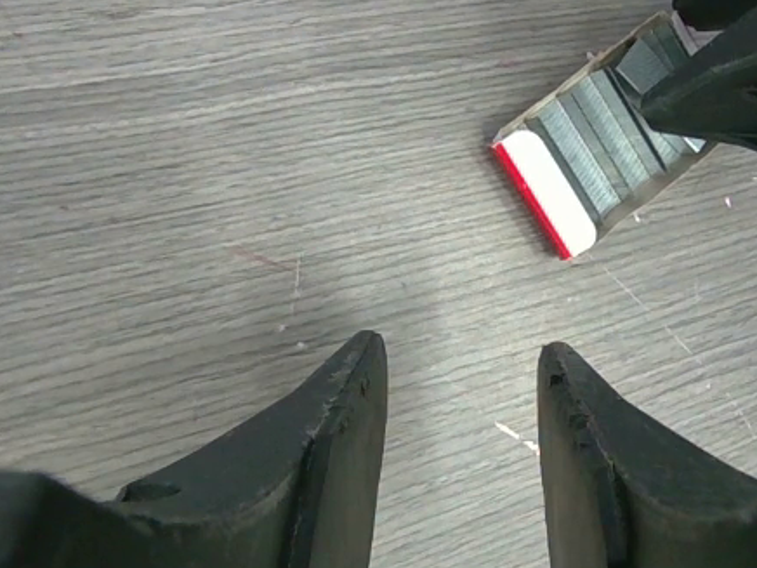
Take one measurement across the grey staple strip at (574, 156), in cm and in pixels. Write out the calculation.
Actual size ≈ 3.4 cm
Edges: (545, 110), (608, 210)
Size in the image = √((608 - 545)² + (210 - 110)²) = 118 px
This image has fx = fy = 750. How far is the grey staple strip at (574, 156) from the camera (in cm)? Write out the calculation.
Depth = focal length × actual size / size in the image = 750 × 3.4 / 118 = 21.6 cm
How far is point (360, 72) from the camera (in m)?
0.193
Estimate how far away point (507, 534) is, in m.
0.211
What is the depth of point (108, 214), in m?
0.172
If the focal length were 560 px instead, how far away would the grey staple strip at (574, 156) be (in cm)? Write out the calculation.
Depth = focal length × actual size / size in the image = 560 × 3.4 / 118 = 16.1 cm
